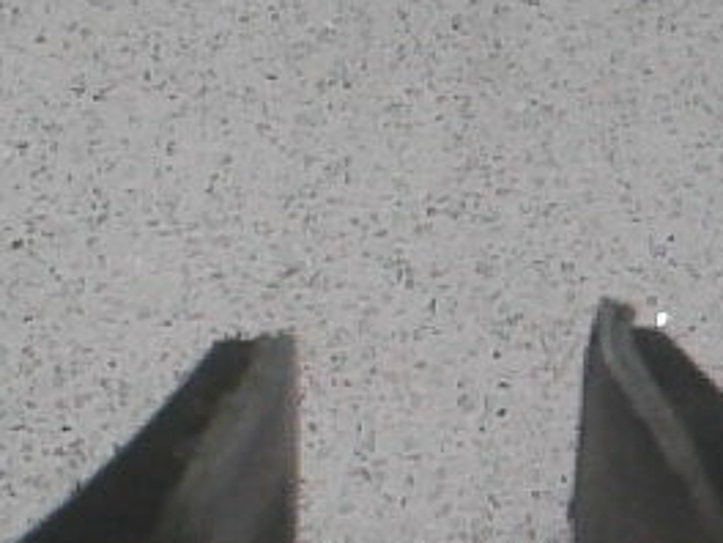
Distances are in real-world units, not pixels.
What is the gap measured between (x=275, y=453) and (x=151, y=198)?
24.5cm

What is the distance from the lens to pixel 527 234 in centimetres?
34.5

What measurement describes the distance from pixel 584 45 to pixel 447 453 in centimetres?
12.9

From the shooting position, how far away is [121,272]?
13.34 inches

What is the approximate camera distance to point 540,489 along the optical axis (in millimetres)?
313

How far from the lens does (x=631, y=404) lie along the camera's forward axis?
0.338 feet

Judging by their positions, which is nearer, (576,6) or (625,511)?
(625,511)

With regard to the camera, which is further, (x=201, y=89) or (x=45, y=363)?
(x=201, y=89)

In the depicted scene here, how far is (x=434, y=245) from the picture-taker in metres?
0.344

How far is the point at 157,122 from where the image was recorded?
1.185 ft

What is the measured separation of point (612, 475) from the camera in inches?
4.31

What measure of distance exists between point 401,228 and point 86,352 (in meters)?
0.083

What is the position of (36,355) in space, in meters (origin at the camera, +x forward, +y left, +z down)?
(0.328, 0.076, 0.019)

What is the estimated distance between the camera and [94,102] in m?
0.365

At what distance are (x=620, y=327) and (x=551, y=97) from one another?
257mm

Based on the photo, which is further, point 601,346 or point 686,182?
point 686,182

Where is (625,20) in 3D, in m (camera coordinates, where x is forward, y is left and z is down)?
(0.382, -0.077, -0.072)

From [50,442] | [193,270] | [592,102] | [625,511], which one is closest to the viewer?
[625,511]

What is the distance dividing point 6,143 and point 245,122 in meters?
0.062

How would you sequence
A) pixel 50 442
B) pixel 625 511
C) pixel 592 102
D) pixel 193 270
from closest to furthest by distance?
pixel 625 511 → pixel 50 442 → pixel 193 270 → pixel 592 102

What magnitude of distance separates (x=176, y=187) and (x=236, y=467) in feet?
0.848

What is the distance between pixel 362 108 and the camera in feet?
1.197

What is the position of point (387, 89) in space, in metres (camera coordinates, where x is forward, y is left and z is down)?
(0.368, -0.007, -0.050)
